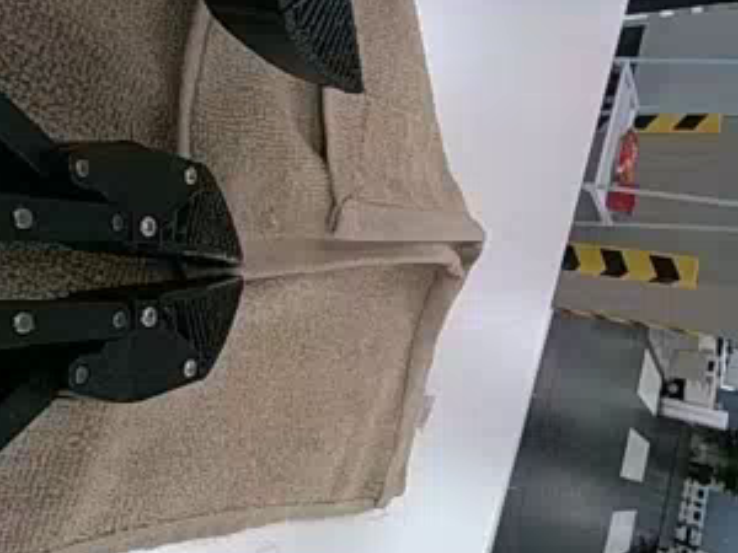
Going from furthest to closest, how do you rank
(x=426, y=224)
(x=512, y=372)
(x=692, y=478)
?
(x=692, y=478) > (x=512, y=372) > (x=426, y=224)

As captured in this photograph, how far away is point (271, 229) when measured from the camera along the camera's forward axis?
0.747 feet

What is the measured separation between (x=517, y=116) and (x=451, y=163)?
0.367 ft

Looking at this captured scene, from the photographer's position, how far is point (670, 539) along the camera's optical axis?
36.558 feet

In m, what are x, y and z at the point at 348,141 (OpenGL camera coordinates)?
(-0.009, 0.062, -0.247)

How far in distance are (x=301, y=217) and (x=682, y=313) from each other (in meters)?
2.408

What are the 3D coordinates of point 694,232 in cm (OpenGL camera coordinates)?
(120.4, 16.3, -185.7)

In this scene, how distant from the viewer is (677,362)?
24.499 ft

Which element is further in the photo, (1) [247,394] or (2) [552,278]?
(2) [552,278]

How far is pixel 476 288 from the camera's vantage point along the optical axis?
1.327 ft

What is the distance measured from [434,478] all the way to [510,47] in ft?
1.084

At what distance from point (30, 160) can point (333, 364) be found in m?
0.172

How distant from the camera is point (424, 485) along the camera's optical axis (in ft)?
1.254

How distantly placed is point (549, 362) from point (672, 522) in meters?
10.700

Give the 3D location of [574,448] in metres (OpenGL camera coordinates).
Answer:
(1.558, -1.308, -3.928)

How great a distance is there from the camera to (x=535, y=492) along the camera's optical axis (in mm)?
3318

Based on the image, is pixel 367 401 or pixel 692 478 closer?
pixel 367 401

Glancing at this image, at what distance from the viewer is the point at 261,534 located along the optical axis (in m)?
0.261

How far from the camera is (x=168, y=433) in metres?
0.210

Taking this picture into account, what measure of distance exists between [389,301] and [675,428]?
1116.0 centimetres

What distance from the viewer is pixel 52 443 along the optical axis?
179mm

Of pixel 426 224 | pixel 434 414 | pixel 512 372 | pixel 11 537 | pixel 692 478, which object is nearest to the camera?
pixel 11 537

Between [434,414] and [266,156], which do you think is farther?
[434,414]
